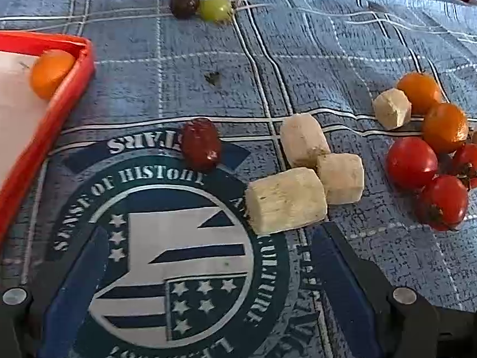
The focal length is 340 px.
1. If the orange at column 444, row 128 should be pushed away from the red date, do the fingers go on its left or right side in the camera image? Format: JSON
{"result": "left"}
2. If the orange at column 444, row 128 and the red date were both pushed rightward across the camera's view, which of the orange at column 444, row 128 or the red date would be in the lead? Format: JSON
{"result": "the orange"}
